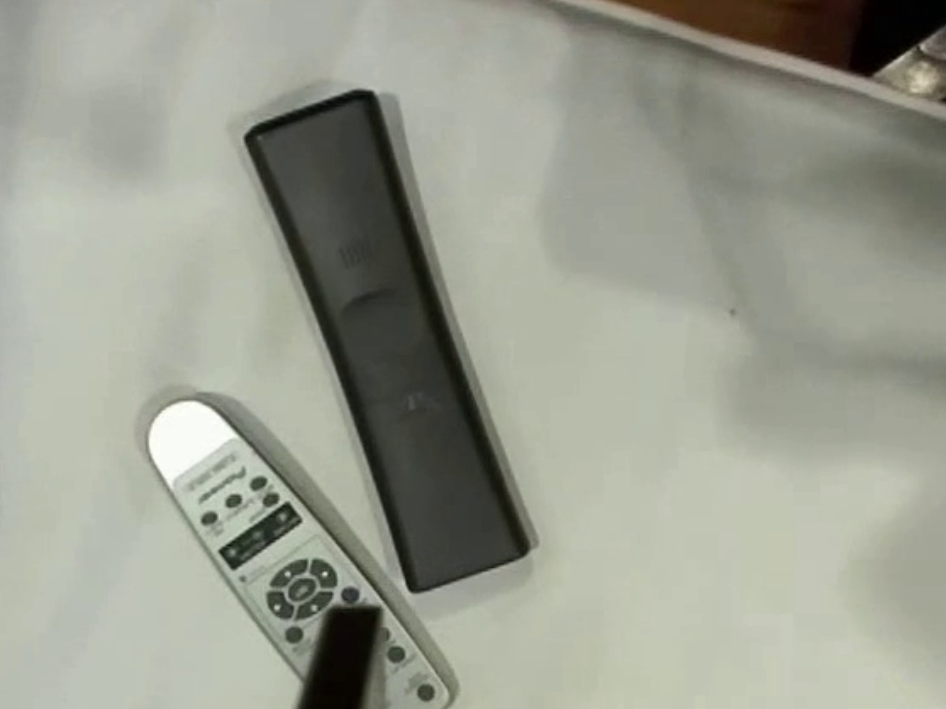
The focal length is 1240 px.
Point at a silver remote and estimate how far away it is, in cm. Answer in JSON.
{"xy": [290, 558], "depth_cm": 50.7}
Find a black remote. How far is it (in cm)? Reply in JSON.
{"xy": [321, 148], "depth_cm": 46.9}
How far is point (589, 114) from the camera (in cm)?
49.4
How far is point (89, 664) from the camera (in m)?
0.514
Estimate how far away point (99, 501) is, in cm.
50.6
